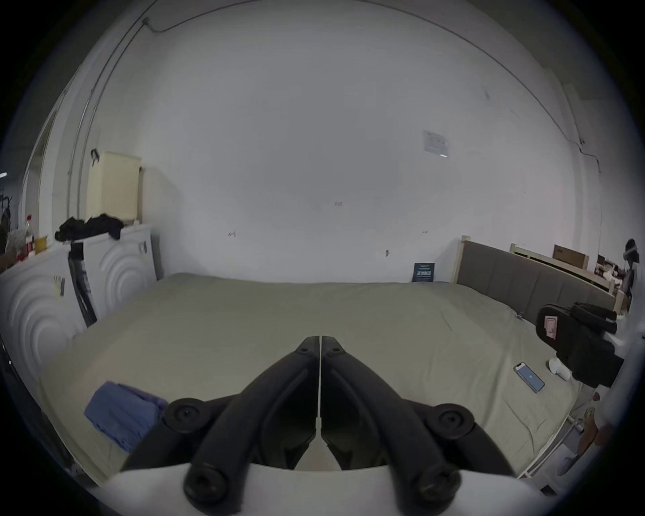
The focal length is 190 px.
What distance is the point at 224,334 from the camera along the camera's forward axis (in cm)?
55.5

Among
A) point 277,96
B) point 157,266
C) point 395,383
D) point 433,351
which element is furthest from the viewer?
point 157,266

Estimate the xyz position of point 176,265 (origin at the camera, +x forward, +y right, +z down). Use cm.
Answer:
(109.3, -103.7, 4.5)

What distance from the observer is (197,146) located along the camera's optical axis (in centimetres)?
91.8

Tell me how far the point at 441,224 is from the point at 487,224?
0.54m

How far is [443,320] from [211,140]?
1604 mm

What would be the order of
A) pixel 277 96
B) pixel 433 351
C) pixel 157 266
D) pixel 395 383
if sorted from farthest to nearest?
pixel 157 266
pixel 277 96
pixel 433 351
pixel 395 383

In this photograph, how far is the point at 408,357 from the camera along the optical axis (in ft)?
1.62

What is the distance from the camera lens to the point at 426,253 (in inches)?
46.95

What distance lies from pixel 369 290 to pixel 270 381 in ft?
3.25

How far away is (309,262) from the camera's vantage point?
3.774ft

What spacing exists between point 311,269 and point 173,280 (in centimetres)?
86.0

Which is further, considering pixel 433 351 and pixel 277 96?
pixel 277 96

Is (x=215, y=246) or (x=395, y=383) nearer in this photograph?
(x=395, y=383)

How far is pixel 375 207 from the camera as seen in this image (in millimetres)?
1097

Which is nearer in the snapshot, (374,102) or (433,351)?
(433,351)

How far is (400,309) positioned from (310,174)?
85.9 cm

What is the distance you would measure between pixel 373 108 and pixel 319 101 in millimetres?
339

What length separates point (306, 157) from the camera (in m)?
1.00

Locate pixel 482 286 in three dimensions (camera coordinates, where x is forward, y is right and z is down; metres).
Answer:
(0.893, 0.975, 0.167)

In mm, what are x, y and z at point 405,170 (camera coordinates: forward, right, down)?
(1050, 525, -559)

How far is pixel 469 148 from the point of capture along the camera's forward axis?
1.02m

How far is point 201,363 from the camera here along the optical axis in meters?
0.41
